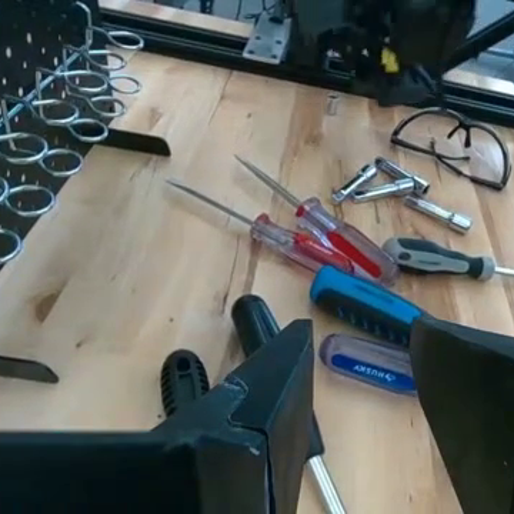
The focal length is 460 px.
<question>If you removed whichever of the blue handle located at (354, 299) or the black ribbed screwdriver handle located at (253, 316) is further right in the image, which would remain?</question>
<answer>the black ribbed screwdriver handle</answer>
<question>To tow the black ribbed screwdriver handle located at (253, 316) farther from the blue handle located at (354, 299), which way should the robot drag it, left or right?</question>
<answer>left</answer>
